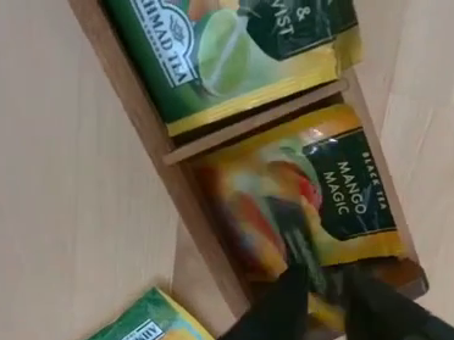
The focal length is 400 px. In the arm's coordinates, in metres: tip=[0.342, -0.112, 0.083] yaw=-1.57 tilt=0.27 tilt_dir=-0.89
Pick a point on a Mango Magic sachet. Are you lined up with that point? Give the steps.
Mango Magic sachet: at (310, 207)
Going straight down, the gripper lands at: (277, 242)
Error right in the image ≈ 0.012 m
Error up in the image ≈ 0.014 m
Image right, in the arm's axes = (cos(yaw), sin(yaw)) = (cos(-1.57), sin(-1.57)) = (0.001, -1.000)
Image up, in the arm's axes = (-sin(yaw), cos(yaw)) = (1.000, 0.001)
Move = error right * image right + error up * image up = 0.012 * (0.001, -1.000) + 0.014 * (1.000, 0.001) = (0.014, -0.012) m
New position = tip + move = (0.342, -0.112) + (0.014, -0.012) = (0.356, -0.124) m
Length of the move = sqrt(0.014^2 + (-0.012)^2) = 0.018 m
Lined up (within 0.02 m)? 0.018 < 0.02, so yes
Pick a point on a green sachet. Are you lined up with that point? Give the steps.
Green sachet: at (225, 50)
Going straight down, the gripper lands at: (277, 242)
Error right in the image ≈ -0.020 m
Error up in the image ≈ 0.069 m
Image right, in the arm's axes = (cos(yaw), sin(yaw)) = (cos(-1.57), sin(-1.57)) = (0.001, -1.000)
Image up, in the arm's axes = (-sin(yaw), cos(yaw)) = (1.000, 0.001)
Move = error right * image right + error up * image up = -0.020 * (0.001, -1.000) + 0.069 * (1.000, 0.001) = (0.069, 0.020) m
New position = tip + move = (0.342, -0.112) + (0.069, 0.020) = (0.411, -0.092) m
Length of the move = sqrt(0.069^2 + 0.020^2) = 0.072 m
Lined up (within 0.02 m)? 0.072 >= 0.02, so no
